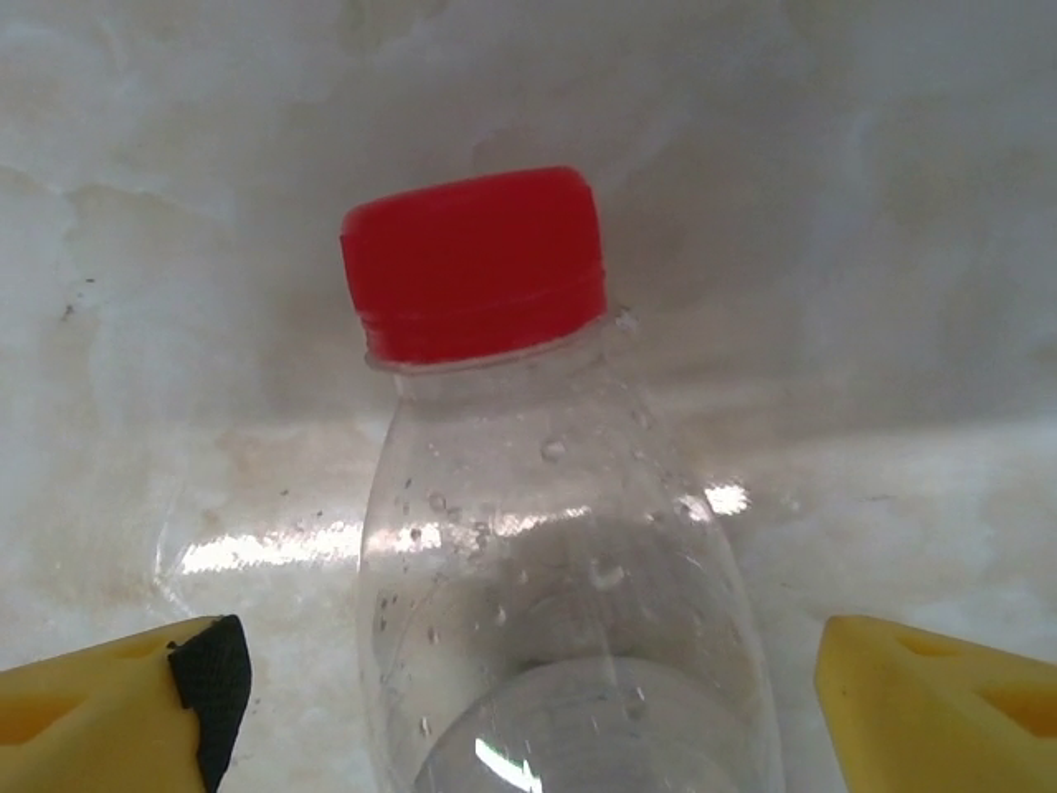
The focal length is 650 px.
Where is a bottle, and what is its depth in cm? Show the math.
Location: (559, 643)
Edge pixels: (365, 517), (686, 477)
Span in pixels = √((686 − 365)² + (517 − 477)²) = 323 px
Actual span ≈ 6.4 cm
Depth = focal length × actual span ÷ span in pixels = 650 × 6.4 ÷ 323 = 12.9 cm
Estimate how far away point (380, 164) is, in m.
0.11
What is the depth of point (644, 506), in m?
0.12
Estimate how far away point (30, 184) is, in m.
0.11
